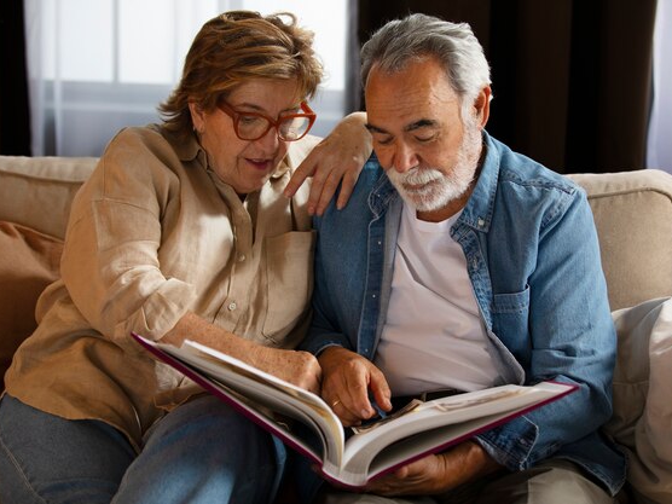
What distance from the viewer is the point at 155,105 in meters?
2.87

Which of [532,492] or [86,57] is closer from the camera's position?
[532,492]

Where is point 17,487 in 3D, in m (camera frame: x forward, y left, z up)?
(1.61, 0.55, -0.41)

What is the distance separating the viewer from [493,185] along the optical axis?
1730 mm

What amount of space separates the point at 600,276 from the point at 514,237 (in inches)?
6.7

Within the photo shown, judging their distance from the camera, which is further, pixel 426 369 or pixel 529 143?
pixel 529 143

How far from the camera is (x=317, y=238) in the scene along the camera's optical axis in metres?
1.89

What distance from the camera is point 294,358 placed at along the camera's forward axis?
159cm

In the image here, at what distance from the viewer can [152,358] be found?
175 centimetres

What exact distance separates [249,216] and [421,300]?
369 mm

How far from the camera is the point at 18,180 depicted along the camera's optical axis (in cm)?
221

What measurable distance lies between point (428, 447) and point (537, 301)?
459 mm

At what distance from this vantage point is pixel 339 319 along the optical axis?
1868 mm

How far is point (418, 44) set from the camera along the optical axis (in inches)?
63.7

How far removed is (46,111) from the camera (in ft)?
9.51

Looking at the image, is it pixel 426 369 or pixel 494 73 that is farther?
pixel 494 73

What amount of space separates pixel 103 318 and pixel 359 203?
0.54 m

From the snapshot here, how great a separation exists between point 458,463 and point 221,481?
398mm

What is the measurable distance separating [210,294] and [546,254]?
627 mm

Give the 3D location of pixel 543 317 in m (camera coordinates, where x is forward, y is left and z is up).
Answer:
(1.67, -0.37, -0.12)

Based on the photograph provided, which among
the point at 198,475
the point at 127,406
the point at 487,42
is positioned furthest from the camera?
the point at 487,42

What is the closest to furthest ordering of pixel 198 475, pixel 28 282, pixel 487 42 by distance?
pixel 198 475, pixel 28 282, pixel 487 42

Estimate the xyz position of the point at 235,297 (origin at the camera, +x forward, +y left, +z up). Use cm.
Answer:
(177, 19, -9)
